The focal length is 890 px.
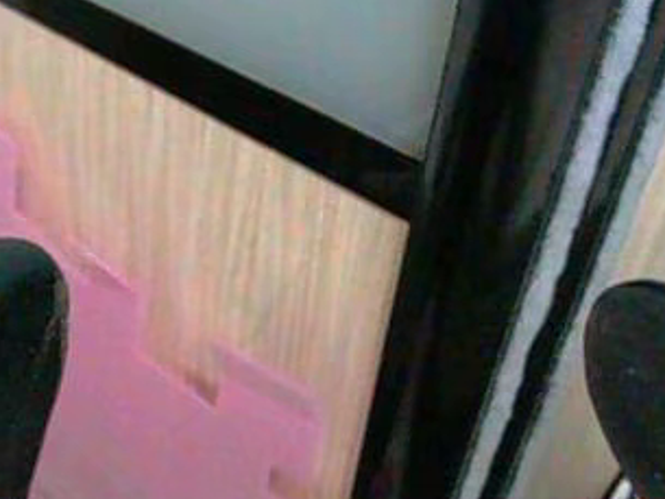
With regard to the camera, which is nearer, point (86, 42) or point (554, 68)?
point (554, 68)

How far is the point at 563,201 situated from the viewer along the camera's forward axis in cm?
24.9

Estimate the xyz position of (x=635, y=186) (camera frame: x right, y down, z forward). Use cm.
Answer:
(9.0, -1.9, 27.2)

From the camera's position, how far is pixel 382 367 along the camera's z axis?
1.002 feet

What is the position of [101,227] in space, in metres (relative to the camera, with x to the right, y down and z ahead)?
(-0.104, -0.009, 0.395)

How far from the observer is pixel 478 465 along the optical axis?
31.2cm

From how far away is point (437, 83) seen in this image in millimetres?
255

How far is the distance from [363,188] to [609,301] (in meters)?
0.187

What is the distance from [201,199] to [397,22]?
0.381ft

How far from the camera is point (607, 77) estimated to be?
228 millimetres

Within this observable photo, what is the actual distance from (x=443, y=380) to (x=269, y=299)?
7.6 centimetres

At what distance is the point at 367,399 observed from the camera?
1.049 ft

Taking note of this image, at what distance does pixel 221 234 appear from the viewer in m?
0.339

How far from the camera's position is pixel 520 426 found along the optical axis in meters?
0.316

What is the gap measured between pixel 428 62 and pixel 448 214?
4.5cm

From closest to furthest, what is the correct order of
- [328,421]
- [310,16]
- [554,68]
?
[554,68] → [310,16] → [328,421]
